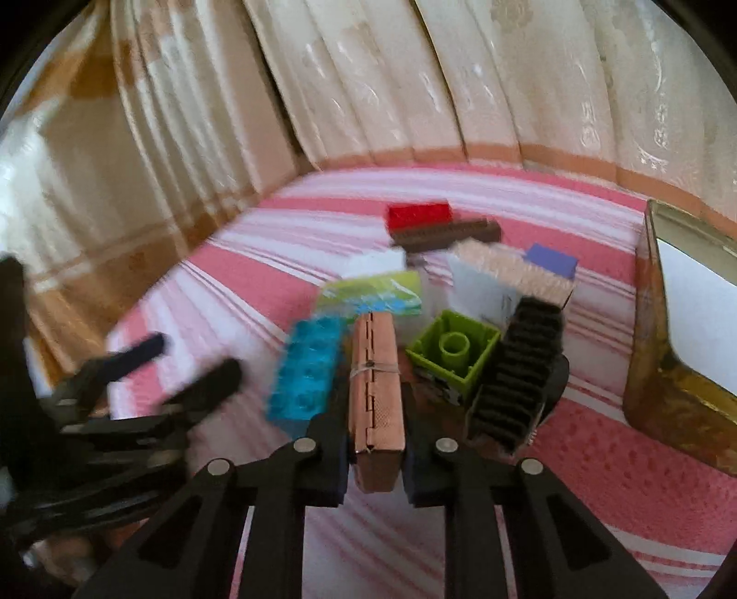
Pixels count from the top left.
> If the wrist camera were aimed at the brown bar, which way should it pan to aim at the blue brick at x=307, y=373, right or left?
left
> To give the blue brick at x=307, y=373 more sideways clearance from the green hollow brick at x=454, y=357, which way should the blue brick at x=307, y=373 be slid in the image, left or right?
left
